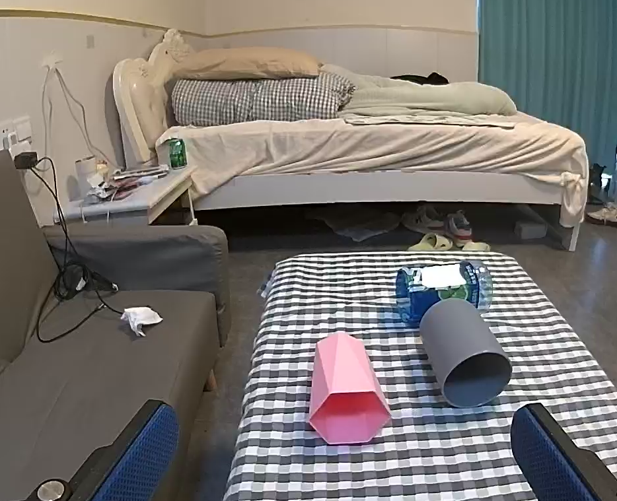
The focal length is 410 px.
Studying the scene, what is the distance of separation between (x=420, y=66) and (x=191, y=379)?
2910mm

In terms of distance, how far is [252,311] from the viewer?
1407mm

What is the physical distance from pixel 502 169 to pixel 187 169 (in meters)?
1.33

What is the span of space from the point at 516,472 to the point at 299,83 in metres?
1.81

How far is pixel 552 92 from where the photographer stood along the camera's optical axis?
286.3cm

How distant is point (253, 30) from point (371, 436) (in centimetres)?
315.5

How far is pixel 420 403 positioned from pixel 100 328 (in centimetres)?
77.8

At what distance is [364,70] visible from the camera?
9.542 ft

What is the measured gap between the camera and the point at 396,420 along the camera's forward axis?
1.131 ft

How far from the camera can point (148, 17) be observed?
5.996 feet

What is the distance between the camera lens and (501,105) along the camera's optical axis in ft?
6.69

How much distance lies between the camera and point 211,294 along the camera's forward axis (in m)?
1.01

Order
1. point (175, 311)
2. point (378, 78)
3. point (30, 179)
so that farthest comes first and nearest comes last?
point (378, 78)
point (30, 179)
point (175, 311)

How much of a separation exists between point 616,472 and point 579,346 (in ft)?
0.63

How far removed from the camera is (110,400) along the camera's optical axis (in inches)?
25.52

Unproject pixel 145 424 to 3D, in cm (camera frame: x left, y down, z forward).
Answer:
(4.2, 4.3, 9.1)

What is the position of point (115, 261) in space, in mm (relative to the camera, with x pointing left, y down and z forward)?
(518, 20, 1007)

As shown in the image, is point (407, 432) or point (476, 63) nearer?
point (407, 432)

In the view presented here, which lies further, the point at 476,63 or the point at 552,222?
the point at 476,63

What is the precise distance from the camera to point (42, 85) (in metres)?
1.08

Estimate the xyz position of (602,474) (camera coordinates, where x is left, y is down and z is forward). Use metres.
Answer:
(-0.062, 0.047, 0.060)

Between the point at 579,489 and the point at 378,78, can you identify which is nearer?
the point at 579,489

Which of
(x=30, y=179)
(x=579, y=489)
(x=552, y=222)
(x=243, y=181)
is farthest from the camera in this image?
(x=552, y=222)
